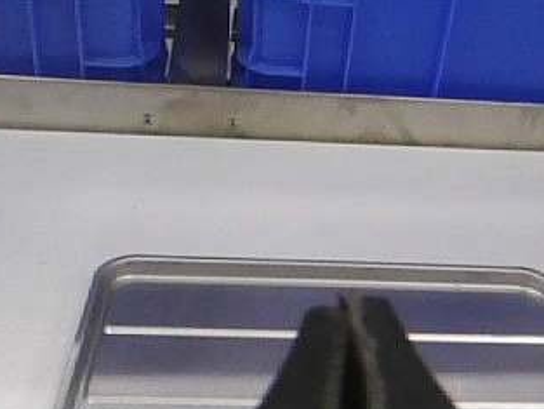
In this image, the depth of the surface at <405, 355> is roughly 98 mm.
In this image, the depth of the surface at <343, 335> is roughly 102 mm.
The distance between the camera and the surface at <388, 343> comes out to 100 mm.
The surface at <457, 345> lies at roughly 410 mm from the camera.
The photo places the surface at <506, 150> at a depth of 596 mm.
